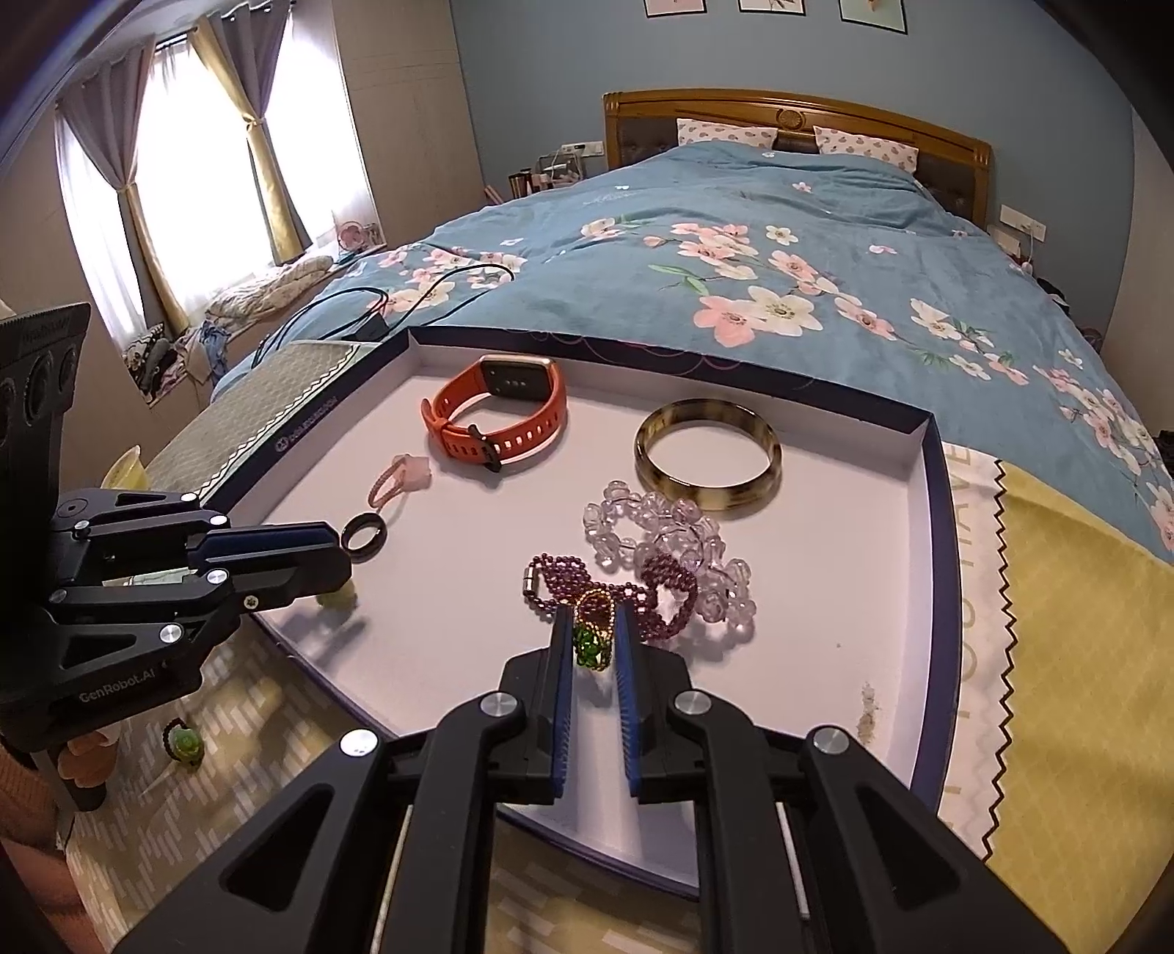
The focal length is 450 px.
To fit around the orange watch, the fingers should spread 65 mm.
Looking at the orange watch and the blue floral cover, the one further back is the blue floral cover.
